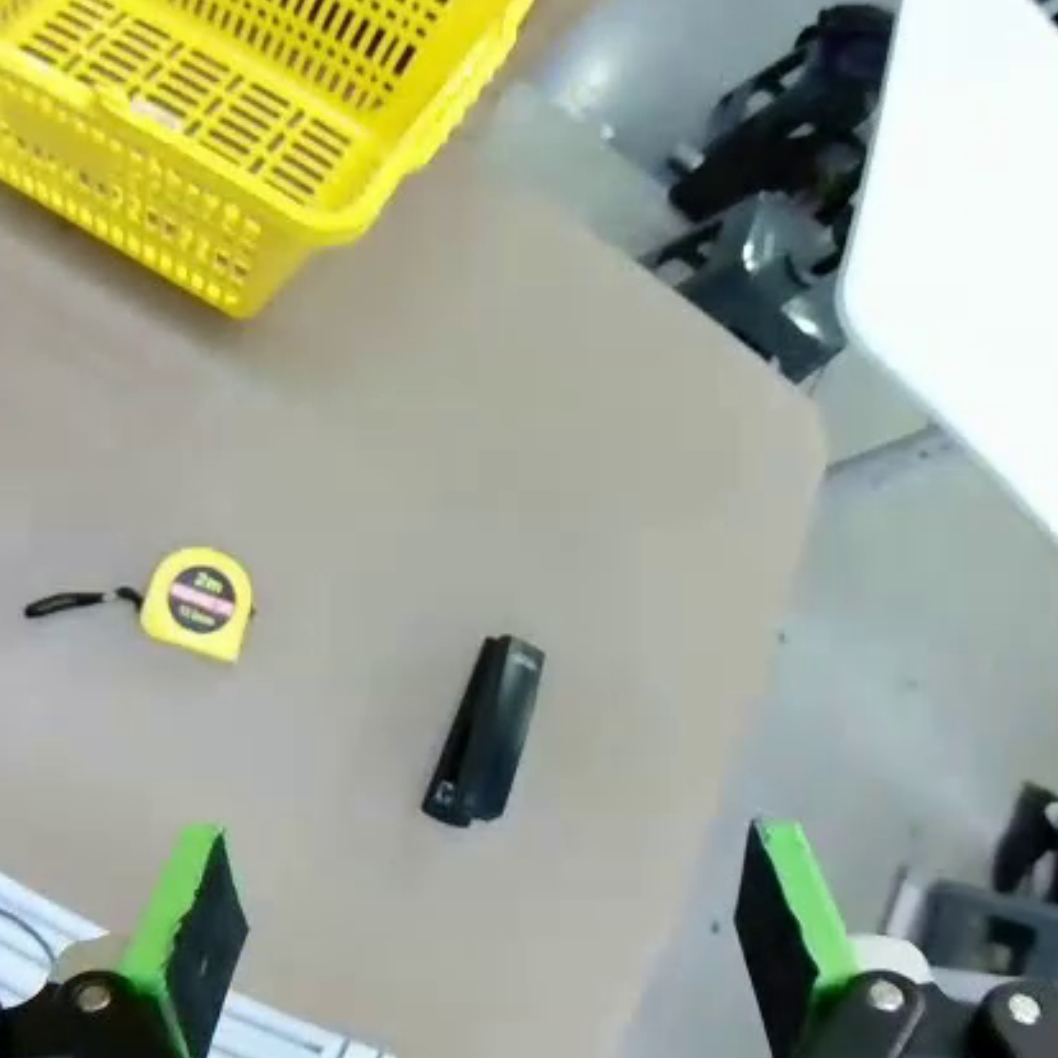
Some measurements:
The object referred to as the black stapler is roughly 5 in long.
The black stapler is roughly 2 in across.
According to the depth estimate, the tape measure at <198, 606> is 20 in from the camera.
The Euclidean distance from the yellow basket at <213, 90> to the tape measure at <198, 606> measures 14 in.
